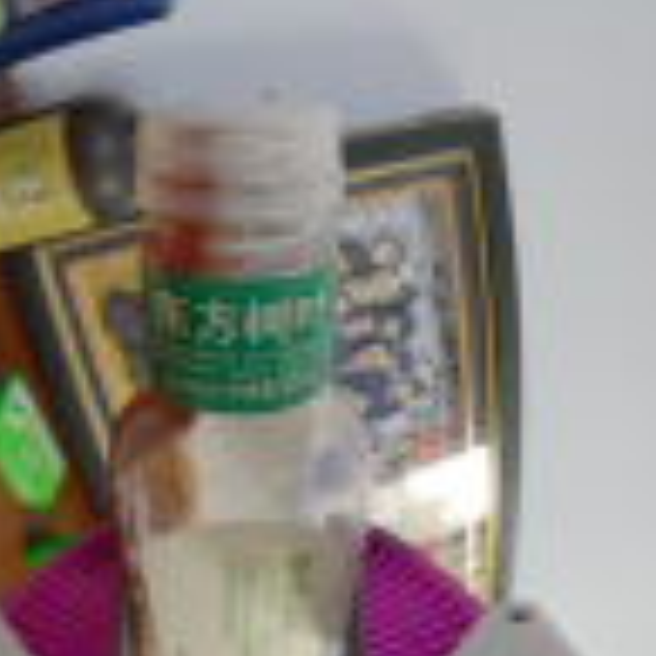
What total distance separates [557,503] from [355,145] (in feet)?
1.388

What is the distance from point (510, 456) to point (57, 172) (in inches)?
15.42

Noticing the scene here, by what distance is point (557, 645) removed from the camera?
0.290ft

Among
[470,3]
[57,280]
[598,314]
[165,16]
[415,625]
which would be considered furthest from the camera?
[598,314]

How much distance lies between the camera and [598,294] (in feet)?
1.570

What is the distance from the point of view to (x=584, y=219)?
45.4cm

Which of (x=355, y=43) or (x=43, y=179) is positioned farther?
(x=355, y=43)

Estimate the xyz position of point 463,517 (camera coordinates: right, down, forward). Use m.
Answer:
(0.123, 0.167, 0.497)

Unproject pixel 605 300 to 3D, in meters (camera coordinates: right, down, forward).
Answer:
(0.247, -0.021, 0.482)

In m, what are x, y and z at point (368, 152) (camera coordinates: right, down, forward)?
(0.027, -0.110, 0.360)

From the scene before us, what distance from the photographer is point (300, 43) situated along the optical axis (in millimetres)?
394

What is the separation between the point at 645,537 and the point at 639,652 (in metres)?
0.288

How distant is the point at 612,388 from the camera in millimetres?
515

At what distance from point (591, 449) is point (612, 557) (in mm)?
183

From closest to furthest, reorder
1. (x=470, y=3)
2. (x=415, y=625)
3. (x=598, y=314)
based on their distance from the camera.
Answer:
(x=415, y=625) < (x=470, y=3) < (x=598, y=314)

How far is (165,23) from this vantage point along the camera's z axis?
0.381 meters

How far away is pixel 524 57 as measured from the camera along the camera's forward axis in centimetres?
40.4

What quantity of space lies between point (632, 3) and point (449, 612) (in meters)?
0.489

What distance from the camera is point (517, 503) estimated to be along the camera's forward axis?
1.579ft

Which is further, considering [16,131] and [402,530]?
[402,530]

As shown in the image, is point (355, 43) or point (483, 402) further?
point (483, 402)

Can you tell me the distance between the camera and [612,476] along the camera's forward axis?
554mm

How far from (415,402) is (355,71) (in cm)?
25.3
